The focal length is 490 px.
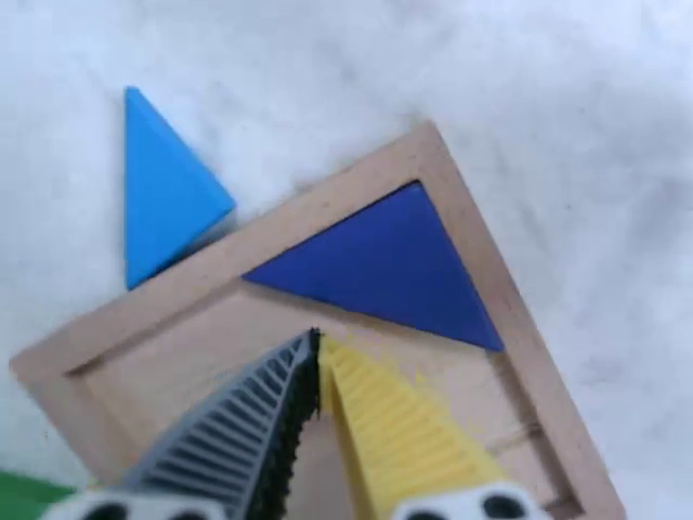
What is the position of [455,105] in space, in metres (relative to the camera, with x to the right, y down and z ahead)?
(0.026, -0.038, 0.119)

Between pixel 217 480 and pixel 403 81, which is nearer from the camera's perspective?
pixel 217 480

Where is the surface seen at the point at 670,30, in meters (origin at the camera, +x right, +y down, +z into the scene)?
(0.078, -0.055, 0.117)

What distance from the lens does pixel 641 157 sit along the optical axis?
4.84 inches

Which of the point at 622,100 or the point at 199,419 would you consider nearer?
the point at 199,419

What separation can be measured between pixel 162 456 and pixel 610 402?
118 millimetres

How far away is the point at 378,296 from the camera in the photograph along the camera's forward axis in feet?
0.39

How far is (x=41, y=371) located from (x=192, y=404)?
0.04 meters

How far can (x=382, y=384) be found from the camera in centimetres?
10.4

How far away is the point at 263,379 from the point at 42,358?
2.32 inches

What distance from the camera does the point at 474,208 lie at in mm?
115

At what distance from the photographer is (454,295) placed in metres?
0.12

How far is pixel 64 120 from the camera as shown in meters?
0.12

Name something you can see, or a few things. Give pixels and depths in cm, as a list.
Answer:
- light blue triangle (162, 190): 11.2 cm
- square wooden tray (476, 226): 11.6 cm
- dark blue triangle (380, 267): 11.7 cm

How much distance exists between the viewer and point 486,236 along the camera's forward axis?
0.12m

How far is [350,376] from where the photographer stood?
10.7 centimetres

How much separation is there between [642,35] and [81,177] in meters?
0.14

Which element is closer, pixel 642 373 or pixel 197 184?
pixel 197 184
